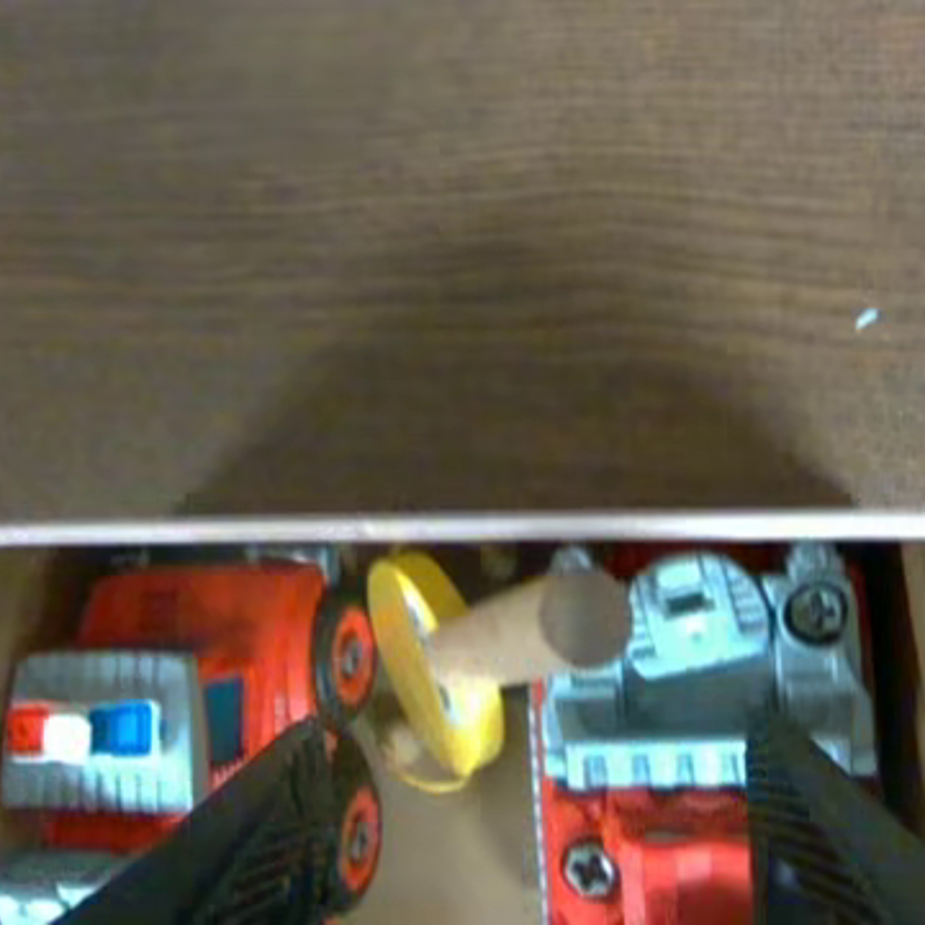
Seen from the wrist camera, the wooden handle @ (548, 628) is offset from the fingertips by 0.5 centimeters to the right.
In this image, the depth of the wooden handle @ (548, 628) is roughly 12.0 centimeters.
